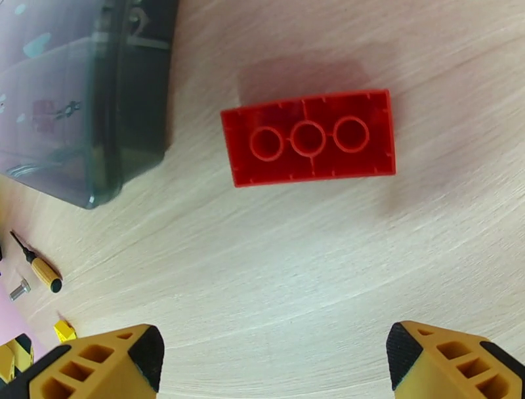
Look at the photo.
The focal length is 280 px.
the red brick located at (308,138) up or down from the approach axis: Up
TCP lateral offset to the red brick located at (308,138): Right: 1.1 cm
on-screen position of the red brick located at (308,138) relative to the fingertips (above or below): Above
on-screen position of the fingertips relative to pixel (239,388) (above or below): Above
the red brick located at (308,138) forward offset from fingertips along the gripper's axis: 4.4 cm
